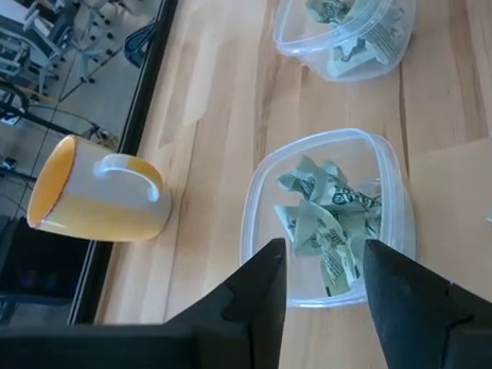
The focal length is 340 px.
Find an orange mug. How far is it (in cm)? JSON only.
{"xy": [90, 201], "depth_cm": 28.1}
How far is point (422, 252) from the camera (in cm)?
18.0
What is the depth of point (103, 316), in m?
0.36
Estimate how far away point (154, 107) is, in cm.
46.5
